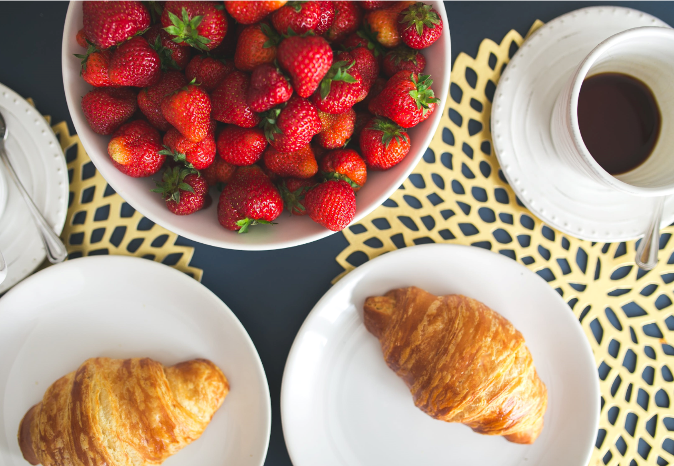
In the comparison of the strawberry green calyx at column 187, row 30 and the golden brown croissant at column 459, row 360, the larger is the golden brown croissant.
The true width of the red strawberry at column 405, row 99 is 30 millimetres.
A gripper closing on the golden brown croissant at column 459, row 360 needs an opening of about 80 millimetres.
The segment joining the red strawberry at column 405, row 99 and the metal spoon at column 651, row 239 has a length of 209 millimetres.
